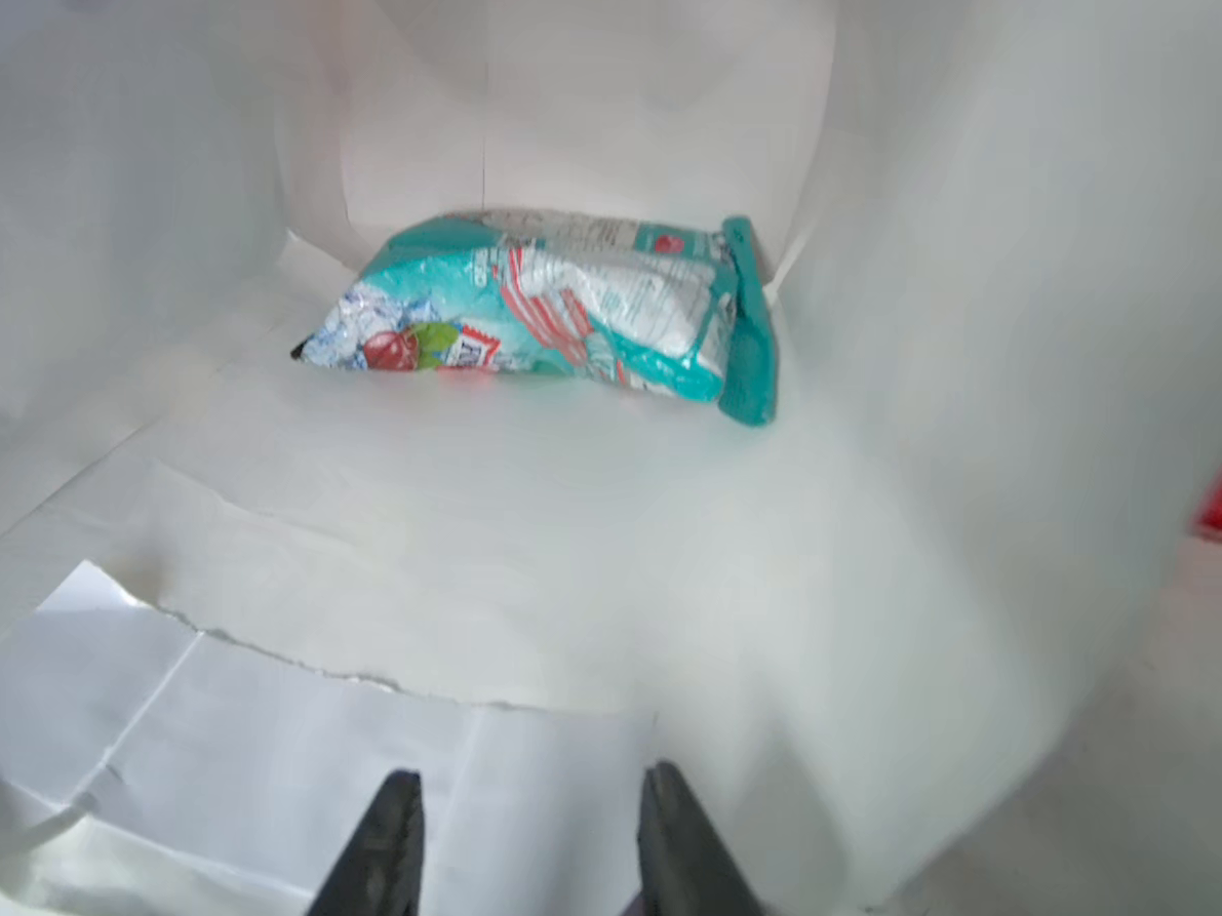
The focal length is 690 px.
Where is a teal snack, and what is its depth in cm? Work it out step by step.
Position in the image: (555, 312)
Edge pixels: (364, 269), (771, 326)
Size in the image = sqrt((771 - 364)**2 + (326 - 269)**2) = 411 px
Actual size ~ 13.7 cm
Distance = focal length * actual size / size in the image = 690 * 13.7 / 411 = 23.0 cm
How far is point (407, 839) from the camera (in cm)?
8.3
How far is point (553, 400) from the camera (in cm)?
22.9
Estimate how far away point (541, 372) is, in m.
0.24
